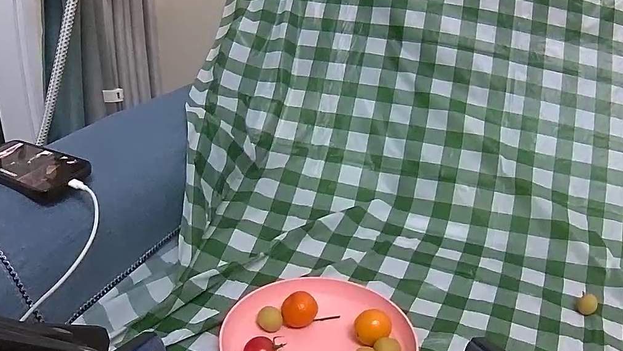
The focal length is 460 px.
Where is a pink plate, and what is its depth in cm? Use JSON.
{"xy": [321, 350], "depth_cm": 47.0}
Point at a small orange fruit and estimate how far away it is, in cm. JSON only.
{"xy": [301, 308], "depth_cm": 48.6}
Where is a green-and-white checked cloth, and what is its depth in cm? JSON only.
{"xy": [481, 136], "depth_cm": 68.2}
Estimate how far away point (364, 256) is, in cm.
62.2
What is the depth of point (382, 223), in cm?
68.5
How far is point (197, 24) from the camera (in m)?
1.086
